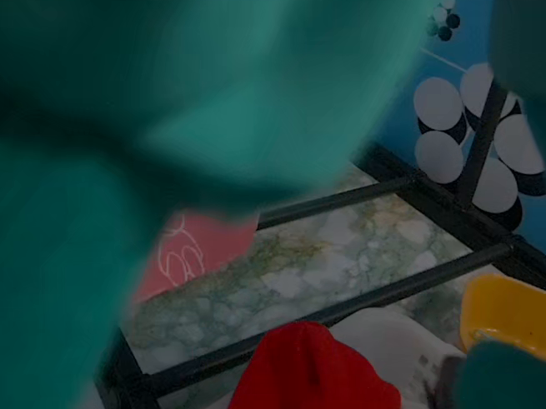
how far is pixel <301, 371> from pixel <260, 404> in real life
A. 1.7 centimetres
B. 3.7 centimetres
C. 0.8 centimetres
B.
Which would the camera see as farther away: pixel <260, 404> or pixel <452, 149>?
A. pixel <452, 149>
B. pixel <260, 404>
A.
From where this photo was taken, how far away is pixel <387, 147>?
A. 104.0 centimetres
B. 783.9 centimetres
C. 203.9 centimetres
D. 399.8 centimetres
A.
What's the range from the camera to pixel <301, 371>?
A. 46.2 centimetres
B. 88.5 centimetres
A.
